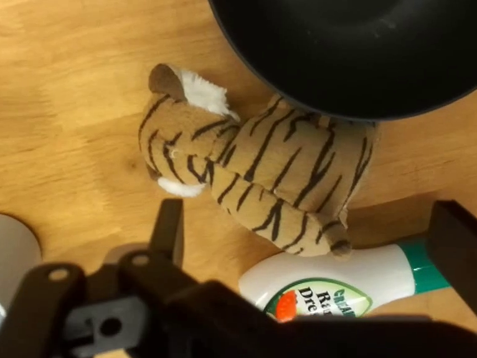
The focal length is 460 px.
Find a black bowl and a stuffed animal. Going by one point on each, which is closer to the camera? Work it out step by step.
Black bowl: pixel (367, 33), depth ≈ 26.5 cm
Stuffed animal: pixel (286, 164), depth ≈ 21.8 cm
Compare the depths: 21.8 < 26.5
Closer: stuffed animal
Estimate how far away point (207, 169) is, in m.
0.239
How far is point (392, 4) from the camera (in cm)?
26.2
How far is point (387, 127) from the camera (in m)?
0.293
